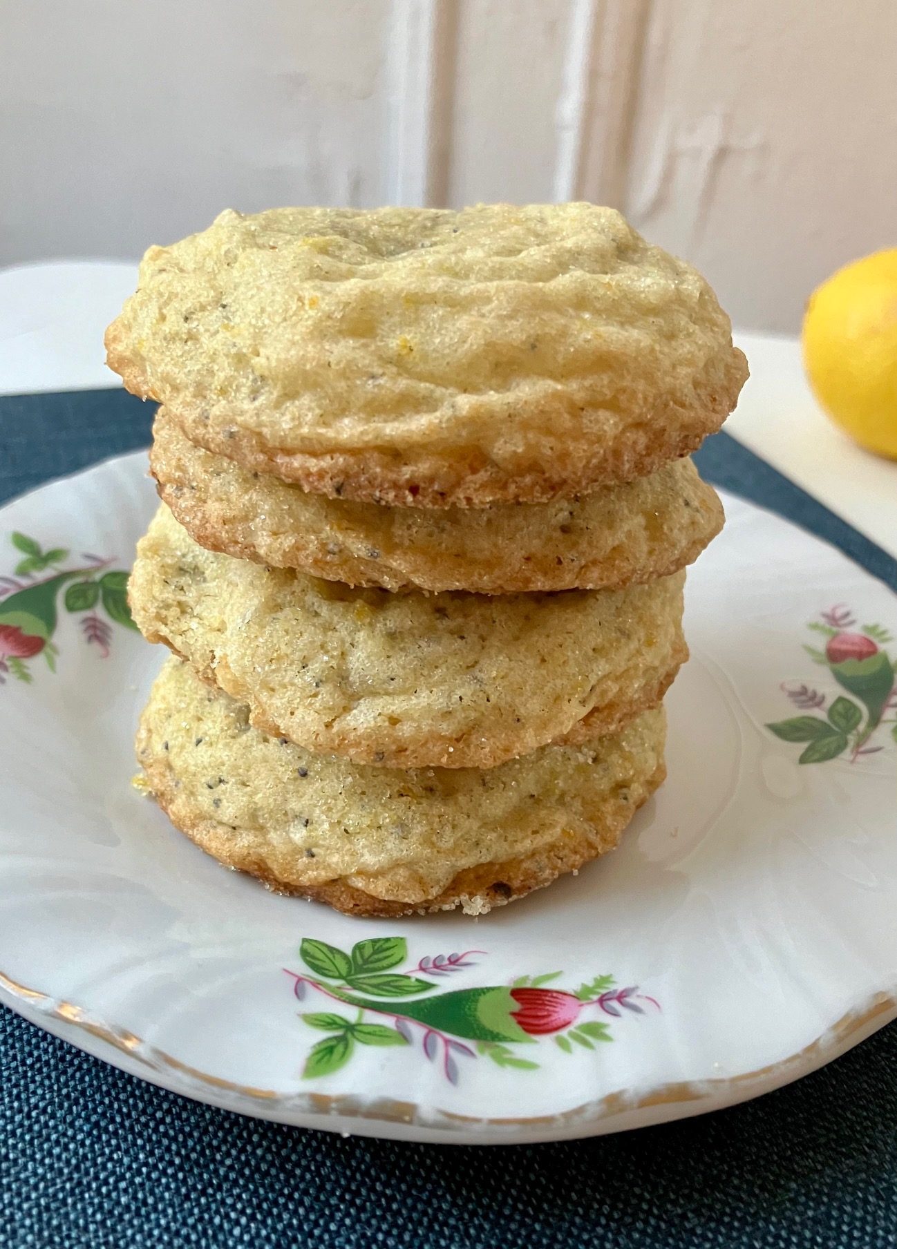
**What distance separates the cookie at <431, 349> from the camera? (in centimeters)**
19.0cm or so.

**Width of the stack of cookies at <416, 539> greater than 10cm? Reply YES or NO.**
NO.

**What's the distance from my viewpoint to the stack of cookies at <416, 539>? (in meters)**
Depth: 0.198m.

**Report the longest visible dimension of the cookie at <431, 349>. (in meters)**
It's 0.074m long.

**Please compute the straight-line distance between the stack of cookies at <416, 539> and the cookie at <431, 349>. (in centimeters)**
Approximately 2.2cm.

